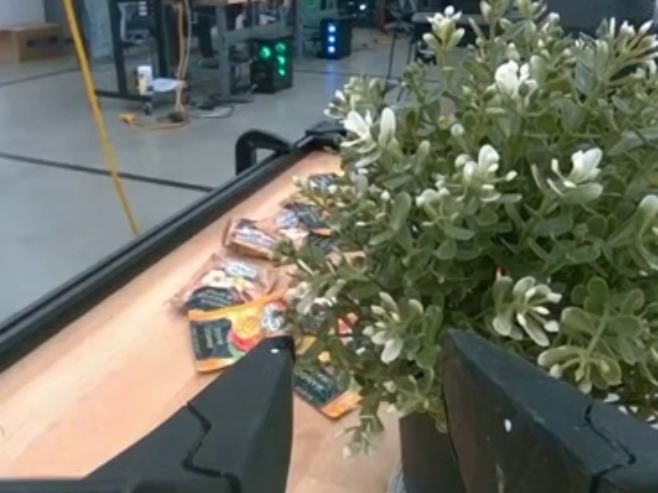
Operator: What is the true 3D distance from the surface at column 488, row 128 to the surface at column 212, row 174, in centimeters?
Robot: 293 cm
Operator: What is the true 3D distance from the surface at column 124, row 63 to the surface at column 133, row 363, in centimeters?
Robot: 399 cm
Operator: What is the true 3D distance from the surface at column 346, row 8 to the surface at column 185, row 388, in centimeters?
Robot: 528 cm
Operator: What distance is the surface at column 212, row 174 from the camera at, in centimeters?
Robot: 301 cm
